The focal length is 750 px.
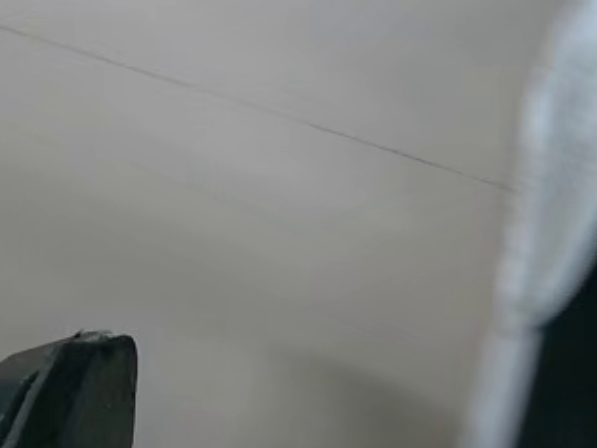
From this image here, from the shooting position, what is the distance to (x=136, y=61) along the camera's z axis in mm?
172

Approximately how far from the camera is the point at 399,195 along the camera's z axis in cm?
15.3

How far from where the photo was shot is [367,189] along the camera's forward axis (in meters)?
0.153

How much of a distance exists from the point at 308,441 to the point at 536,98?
0.313 feet

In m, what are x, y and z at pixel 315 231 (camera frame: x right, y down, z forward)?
(0.003, 0.002, 0.145)

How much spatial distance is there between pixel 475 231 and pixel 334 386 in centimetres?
4.5

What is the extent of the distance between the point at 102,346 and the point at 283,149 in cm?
8.4

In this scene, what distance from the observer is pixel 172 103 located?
165 mm

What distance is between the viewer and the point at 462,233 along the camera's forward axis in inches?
5.74

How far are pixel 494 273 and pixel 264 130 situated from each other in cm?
5.7

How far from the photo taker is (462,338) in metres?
0.130

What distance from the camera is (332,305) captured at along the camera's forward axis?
0.436 feet

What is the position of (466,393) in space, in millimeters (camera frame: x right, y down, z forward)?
(28, 28, 122)

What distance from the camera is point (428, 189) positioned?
0.504 ft

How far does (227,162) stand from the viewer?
0.155 meters

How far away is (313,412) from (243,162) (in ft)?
0.193

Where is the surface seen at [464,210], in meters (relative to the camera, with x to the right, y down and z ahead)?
(0.033, -0.002, 0.150)
